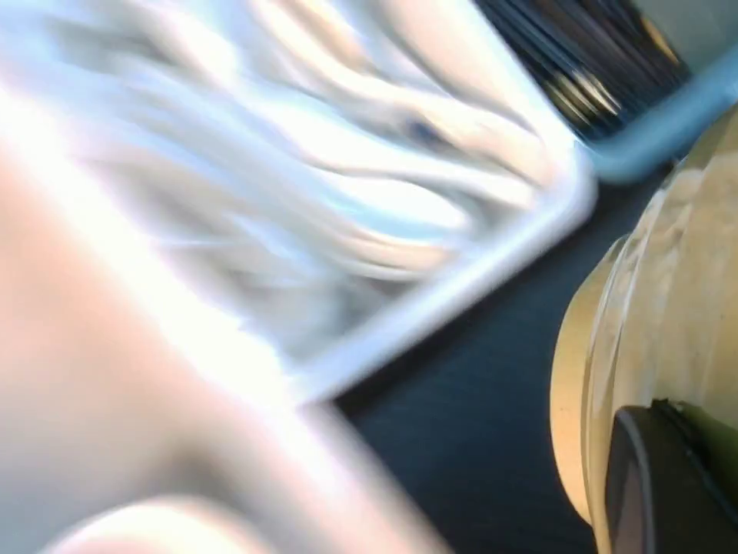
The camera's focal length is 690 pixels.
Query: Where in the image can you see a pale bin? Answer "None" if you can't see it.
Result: 465,284
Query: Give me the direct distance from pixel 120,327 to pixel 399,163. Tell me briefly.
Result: Roughly 0.179 m.
